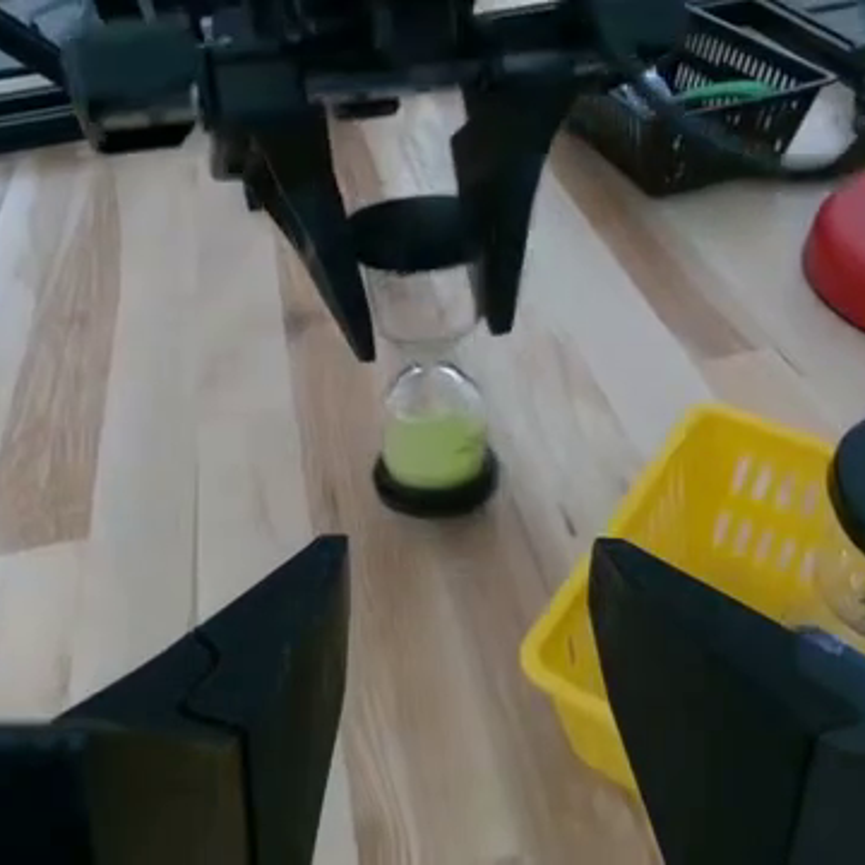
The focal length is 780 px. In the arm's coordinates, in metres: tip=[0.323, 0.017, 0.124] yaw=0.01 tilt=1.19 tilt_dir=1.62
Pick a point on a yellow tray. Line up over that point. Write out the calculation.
Yellow tray: pixel (724, 508)
Going straight down, the gripper lands: below the image
Offset right in the image: about 0.084 m
Offset up in the image: about 0.104 m
Image right, in the arm's axes = (cos(yaw), sin(yaw)) = (cos(0.01), sin(0.01)) = (1.000, 0.010)
Image up, in the arm's axes = (-sin(yaw), cos(yaw)) = (-0.010, 1.000)
Move = offset right * image right + offset up * image up = 0.084 * (1.000, 0.010) + 0.104 * (-0.010, 1.000) = (0.083, 0.105) m
Goal = tip + move = (0.323, 0.017) + (0.083, 0.105) = (0.406, 0.122) m
Length of the move = sqrt(0.083^2 + 0.105^2) = 0.134 m
Already lined up (within 0.02 m)? 0.134 >= 0.02, so no
